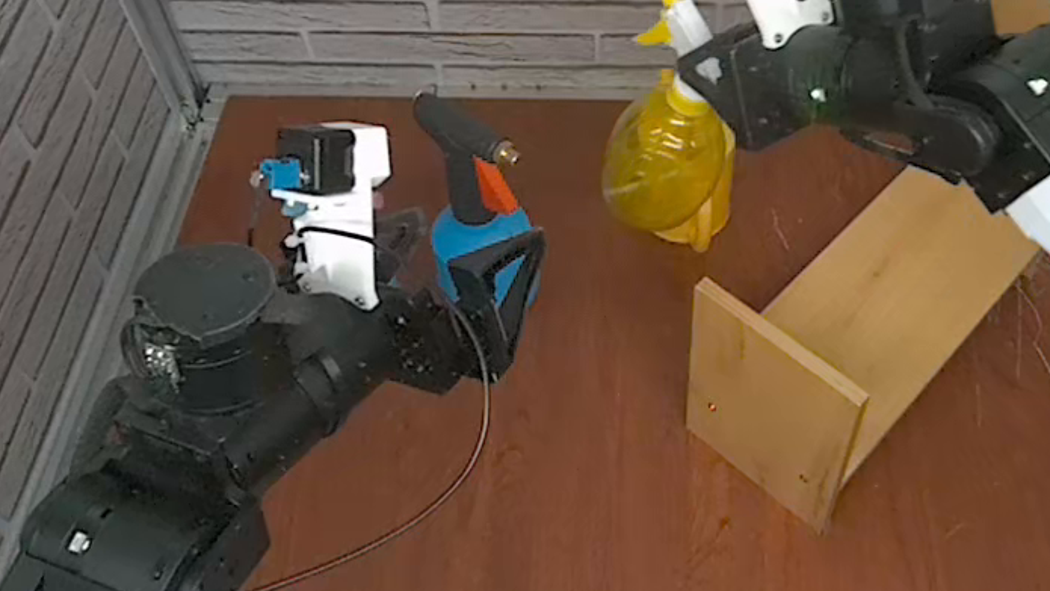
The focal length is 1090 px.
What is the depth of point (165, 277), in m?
0.462
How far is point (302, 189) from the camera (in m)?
0.525
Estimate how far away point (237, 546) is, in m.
0.467
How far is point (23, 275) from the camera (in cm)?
95.4
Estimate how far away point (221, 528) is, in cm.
46.5
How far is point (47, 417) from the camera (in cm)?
100.9
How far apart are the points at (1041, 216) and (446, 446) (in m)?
0.619
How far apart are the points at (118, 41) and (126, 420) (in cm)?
79.0
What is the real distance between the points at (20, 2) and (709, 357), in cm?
66.9
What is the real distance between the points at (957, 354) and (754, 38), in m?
0.443
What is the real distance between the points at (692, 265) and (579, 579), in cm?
32.7
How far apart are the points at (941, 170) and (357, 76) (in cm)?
88.4
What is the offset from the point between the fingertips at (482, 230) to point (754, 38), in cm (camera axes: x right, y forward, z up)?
15.8, -1.8, 11.0
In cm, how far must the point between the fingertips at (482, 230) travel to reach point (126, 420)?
22.9
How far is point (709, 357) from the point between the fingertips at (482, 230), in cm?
26.5
